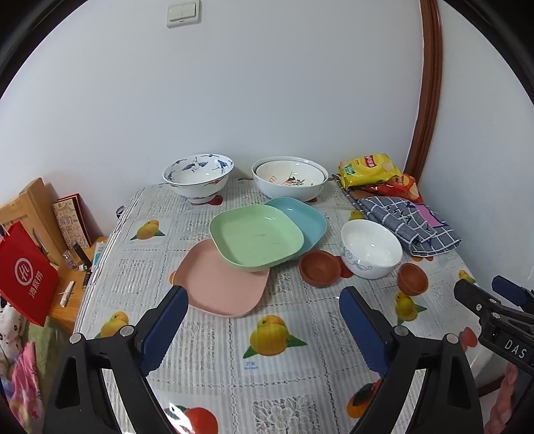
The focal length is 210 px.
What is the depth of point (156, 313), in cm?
7.7
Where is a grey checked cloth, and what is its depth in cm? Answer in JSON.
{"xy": [416, 225], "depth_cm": 41.8}
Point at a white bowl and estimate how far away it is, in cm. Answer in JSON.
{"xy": [371, 252], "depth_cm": 36.3}
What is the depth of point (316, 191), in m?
0.461
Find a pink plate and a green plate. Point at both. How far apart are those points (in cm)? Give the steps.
Pink plate: at (221, 289), depth ~ 31.0 cm
Green plate: at (254, 237), depth ~ 36.5 cm
Offset in the image plane ~ 9.6 cm
Depth offset = 36.5 - 31.0 = 5.5 cm
Distance = sqrt(offset in the image plane**2 + depth offset**2) = sqrt(9.6**2 + 5.5**2) = 11.1 cm
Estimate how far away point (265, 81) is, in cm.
44.3
